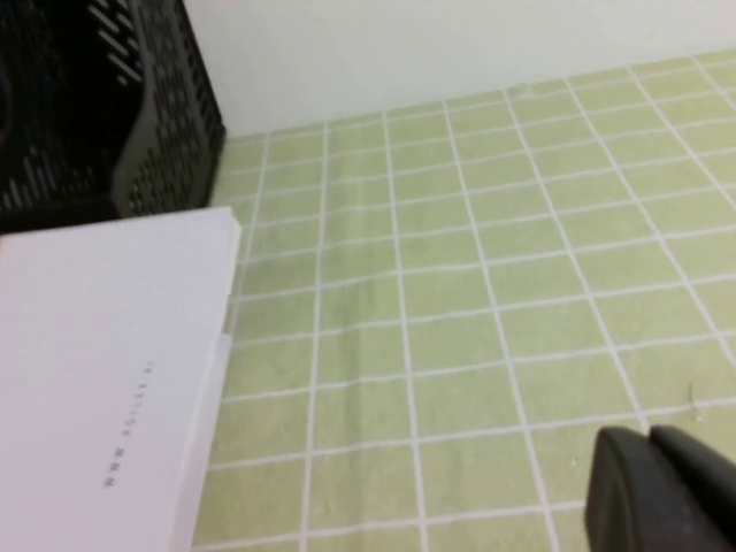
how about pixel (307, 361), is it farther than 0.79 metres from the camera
No
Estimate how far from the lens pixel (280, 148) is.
52.2 centimetres
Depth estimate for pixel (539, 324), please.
34.7 centimetres
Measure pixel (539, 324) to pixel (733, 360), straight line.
8.5 centimetres
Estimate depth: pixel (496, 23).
52.0 centimetres
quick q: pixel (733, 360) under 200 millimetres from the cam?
No
